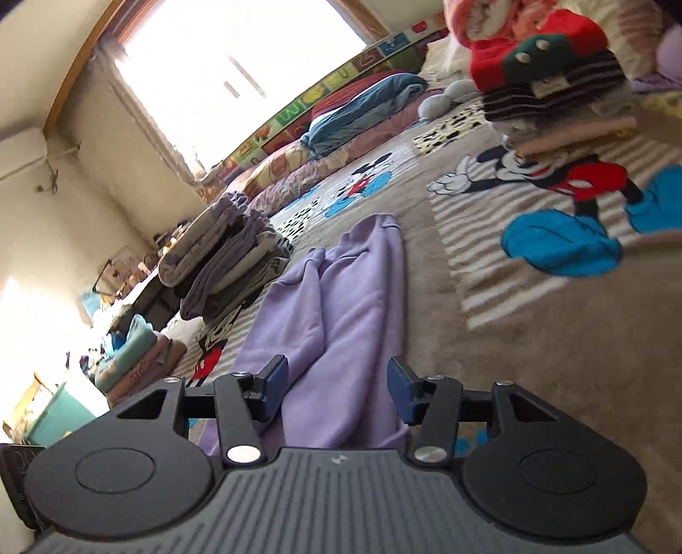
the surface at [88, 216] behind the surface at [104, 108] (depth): 245 mm
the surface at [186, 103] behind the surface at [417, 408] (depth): 1530 mm
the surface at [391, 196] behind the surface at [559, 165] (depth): 254 mm
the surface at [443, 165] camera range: 493 mm
